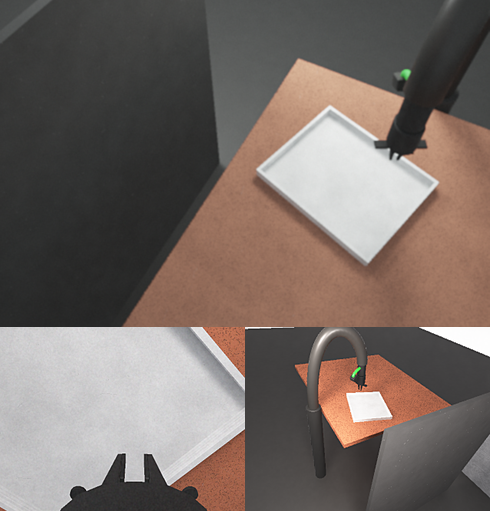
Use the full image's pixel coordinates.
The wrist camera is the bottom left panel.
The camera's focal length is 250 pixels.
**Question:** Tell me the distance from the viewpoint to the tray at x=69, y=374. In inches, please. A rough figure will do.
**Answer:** 8 in.

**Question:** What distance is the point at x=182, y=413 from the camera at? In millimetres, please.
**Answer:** 220 mm.

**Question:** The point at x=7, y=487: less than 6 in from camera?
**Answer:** No.

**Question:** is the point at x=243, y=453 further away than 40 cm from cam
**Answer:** No.

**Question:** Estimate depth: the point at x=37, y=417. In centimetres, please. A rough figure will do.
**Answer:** 23 cm.

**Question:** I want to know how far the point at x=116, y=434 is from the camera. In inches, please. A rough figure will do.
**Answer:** 9 in.

